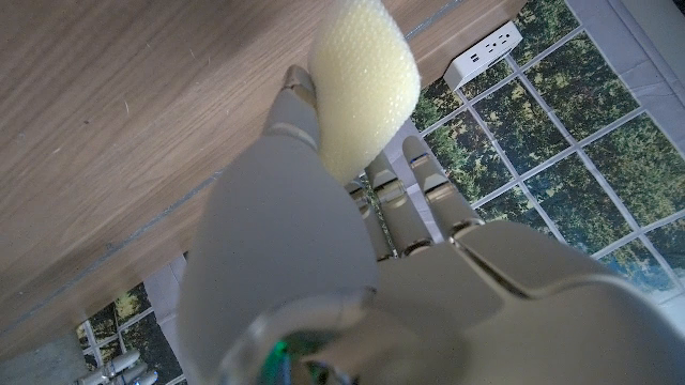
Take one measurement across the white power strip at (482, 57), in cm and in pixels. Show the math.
True size ≈ 5.6 cm
Edges: (474, 45), (489, 67)
Apparent size = √((489 − 474)² + (67 − 45)²) = 27 px
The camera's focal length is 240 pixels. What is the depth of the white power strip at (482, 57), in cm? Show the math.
Distance = focal length × true size ÷ apparent size = 240 × 5.6 ÷ 27 = 49.8 cm
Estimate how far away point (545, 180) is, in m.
0.54
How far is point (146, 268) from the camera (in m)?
0.61
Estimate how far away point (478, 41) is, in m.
0.52
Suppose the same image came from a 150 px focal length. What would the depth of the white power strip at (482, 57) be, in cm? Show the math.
Distance = focal length × true size ÷ apparent size = 150 × 5.6 ÷ 27 = 31.1 cm
